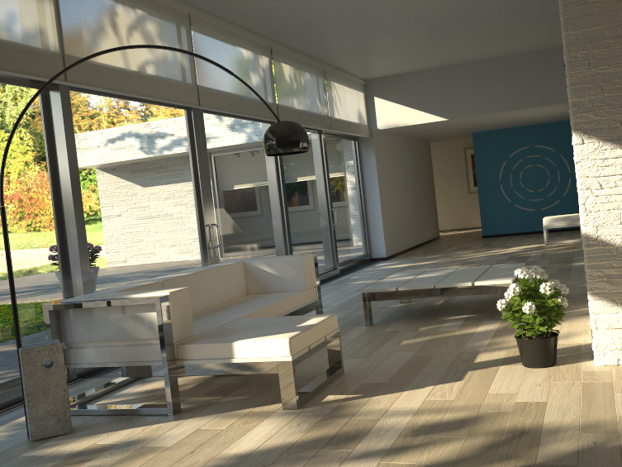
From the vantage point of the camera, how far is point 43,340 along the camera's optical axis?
4991mm

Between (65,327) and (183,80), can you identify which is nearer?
(65,327)

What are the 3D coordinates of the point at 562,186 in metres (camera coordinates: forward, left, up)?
(14.50, -5.03, 0.94)

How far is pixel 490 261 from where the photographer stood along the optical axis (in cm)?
1025

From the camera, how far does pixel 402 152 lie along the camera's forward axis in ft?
46.3

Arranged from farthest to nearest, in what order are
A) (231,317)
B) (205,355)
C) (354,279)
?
(354,279) → (231,317) → (205,355)

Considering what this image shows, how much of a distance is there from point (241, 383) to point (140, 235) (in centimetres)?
195

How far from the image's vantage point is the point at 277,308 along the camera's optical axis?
534cm

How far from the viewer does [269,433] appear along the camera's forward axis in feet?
11.3

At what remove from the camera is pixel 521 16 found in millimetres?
8760

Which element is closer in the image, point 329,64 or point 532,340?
point 532,340

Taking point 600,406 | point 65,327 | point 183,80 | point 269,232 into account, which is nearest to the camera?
point 600,406

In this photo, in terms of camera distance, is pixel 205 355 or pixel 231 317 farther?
pixel 231 317

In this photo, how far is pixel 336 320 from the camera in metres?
4.48

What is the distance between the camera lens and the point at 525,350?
161 inches

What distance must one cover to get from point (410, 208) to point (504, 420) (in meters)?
11.2

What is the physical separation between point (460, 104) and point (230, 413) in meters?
8.87

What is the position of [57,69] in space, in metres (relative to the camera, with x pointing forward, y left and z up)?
(5.12, 1.76, 1.14)

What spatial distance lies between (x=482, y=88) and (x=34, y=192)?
8.26 metres

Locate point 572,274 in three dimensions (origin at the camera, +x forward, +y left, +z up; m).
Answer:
(7.87, -2.83, -0.45)

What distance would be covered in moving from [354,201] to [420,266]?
190 cm

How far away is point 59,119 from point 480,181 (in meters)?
11.2

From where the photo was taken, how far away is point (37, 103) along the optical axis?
5.14 meters
